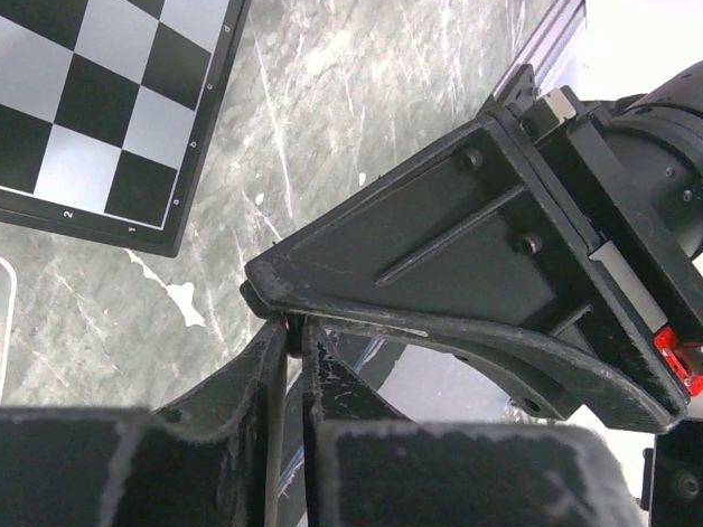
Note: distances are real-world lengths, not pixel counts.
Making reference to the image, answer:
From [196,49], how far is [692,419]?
0.26 m

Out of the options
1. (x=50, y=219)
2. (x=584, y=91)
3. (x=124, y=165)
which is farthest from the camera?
(x=584, y=91)

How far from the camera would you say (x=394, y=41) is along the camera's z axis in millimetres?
387

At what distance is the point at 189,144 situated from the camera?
249 mm

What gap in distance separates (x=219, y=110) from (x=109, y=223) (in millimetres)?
96

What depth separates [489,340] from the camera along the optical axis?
0.14 meters

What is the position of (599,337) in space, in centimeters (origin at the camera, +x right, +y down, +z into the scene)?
(7.0, 2.1, 14.2)

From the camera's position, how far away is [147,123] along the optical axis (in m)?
0.23

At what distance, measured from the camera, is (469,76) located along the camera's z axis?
0.49 m

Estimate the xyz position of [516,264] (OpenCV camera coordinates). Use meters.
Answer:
(0.047, 0.000, 0.144)

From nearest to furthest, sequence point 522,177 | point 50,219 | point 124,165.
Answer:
point 522,177 < point 50,219 < point 124,165

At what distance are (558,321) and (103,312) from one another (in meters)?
0.22

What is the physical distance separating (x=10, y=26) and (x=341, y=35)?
0.713 feet

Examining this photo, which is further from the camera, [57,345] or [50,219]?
[57,345]

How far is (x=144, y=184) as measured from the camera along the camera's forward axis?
0.23 metres

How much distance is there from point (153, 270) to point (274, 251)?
0.526 feet

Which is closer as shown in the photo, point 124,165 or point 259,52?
point 124,165

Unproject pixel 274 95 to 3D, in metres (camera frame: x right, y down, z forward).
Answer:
(-0.050, -0.107, 0.307)

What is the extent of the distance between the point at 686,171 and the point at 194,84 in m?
0.21

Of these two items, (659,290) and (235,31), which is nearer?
(659,290)

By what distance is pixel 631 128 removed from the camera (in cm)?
16.8

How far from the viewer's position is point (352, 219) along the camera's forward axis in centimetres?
13.9

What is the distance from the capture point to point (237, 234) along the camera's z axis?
308 mm
